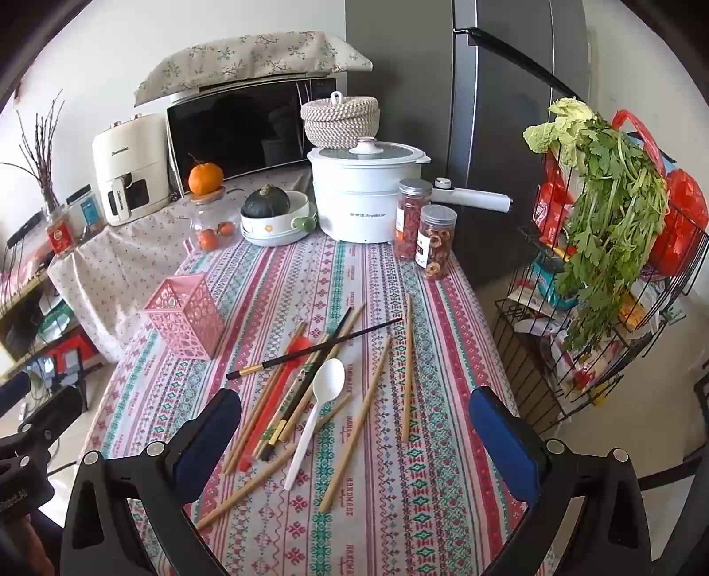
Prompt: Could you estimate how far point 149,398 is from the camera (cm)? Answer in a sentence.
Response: The camera sees point 149,398 at a depth of 28.2 cm.

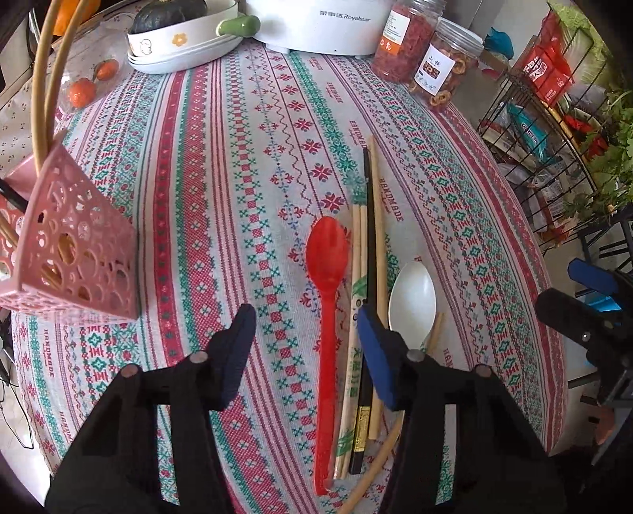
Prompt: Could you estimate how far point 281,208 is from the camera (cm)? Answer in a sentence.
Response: The camera sees point 281,208 at a depth of 16.4 cm.

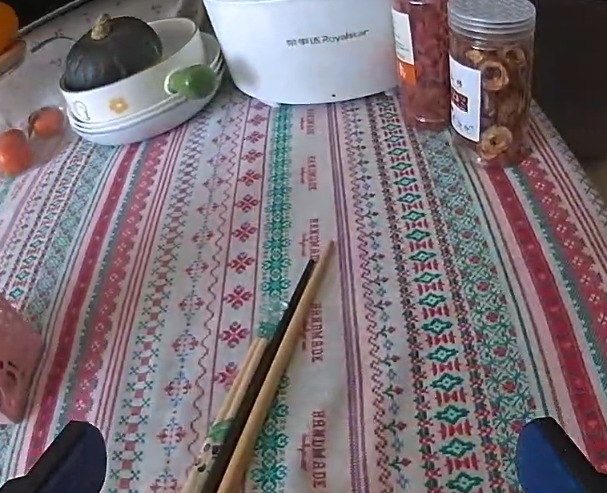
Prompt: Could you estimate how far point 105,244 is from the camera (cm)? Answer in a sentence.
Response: The camera sees point 105,244 at a depth of 36.1 cm.

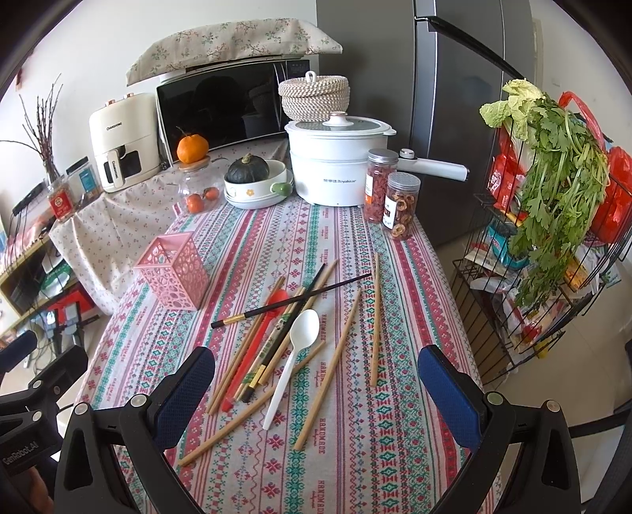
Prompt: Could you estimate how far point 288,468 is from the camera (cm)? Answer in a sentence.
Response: The camera sees point 288,468 at a depth of 18.6 cm.

